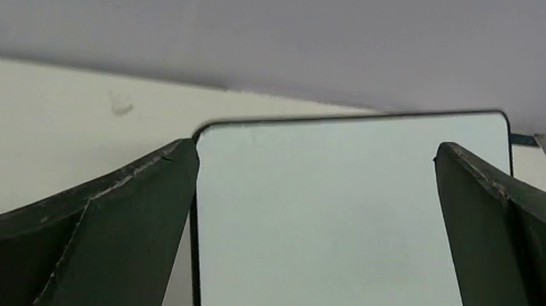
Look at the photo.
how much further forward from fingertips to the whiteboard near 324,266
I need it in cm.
5.6

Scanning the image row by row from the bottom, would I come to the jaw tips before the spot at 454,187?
no

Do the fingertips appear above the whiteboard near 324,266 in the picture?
yes

